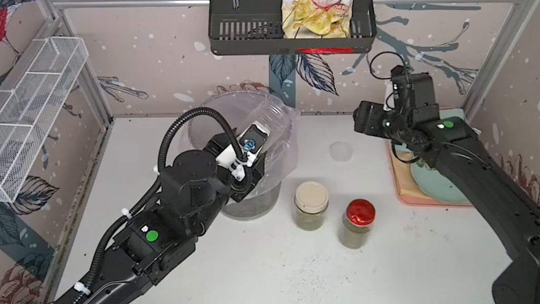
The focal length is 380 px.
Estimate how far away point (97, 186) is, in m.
1.080
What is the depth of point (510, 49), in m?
1.065
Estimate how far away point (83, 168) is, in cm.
116.5
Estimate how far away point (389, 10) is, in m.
1.024
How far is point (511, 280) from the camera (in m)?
0.480
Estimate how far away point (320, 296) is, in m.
0.866
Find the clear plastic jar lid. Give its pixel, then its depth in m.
(340, 151), 1.154 m
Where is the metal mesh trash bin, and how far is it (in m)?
(262, 205), 0.966 m
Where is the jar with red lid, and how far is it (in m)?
(359, 212), 0.863 m
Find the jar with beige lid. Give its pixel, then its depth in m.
(310, 197), 0.910 m
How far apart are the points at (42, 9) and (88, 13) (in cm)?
11.1
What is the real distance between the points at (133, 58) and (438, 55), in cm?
91.4
